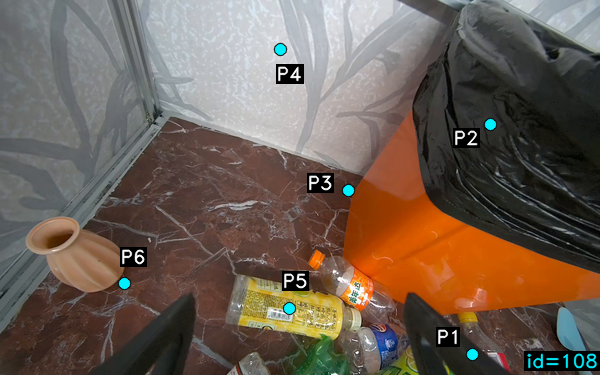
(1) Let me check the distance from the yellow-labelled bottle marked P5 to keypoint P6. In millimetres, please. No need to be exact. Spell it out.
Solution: two hundred forty-nine millimetres
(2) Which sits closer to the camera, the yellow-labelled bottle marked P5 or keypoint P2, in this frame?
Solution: keypoint P2
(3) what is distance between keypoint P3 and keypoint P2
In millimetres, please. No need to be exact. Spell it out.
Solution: three hundred seventy-nine millimetres
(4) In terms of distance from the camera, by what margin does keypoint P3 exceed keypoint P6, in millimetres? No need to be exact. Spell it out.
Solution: two hundred forty-four millimetres
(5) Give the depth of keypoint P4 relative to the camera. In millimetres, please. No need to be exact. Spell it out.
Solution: four hundred twenty-three millimetres
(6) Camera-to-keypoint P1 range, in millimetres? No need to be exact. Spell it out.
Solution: sixty millimetres
